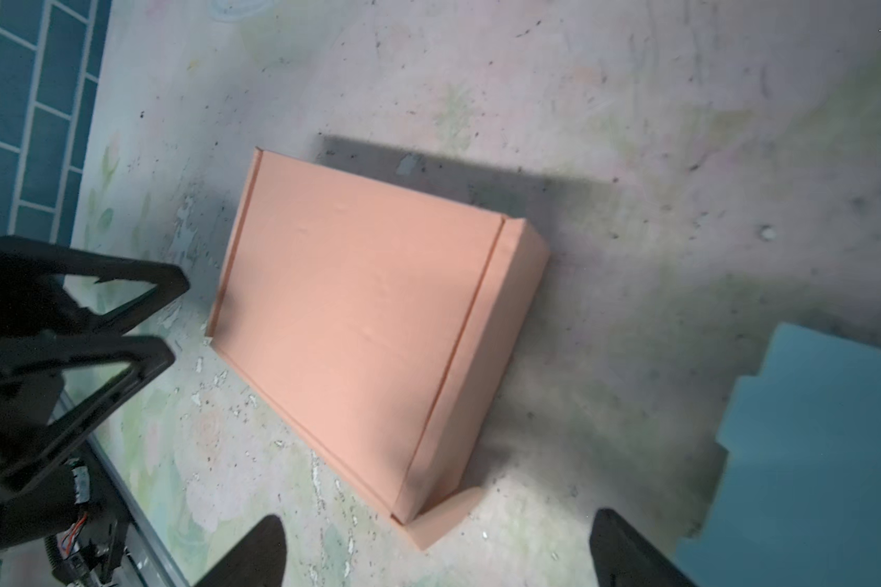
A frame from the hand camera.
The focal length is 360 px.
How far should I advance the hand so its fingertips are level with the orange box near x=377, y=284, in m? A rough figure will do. 0.06
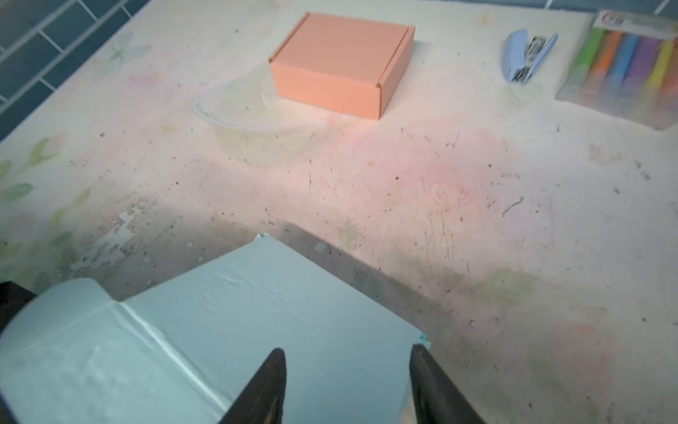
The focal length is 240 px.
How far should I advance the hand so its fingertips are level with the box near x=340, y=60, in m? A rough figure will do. 0.27
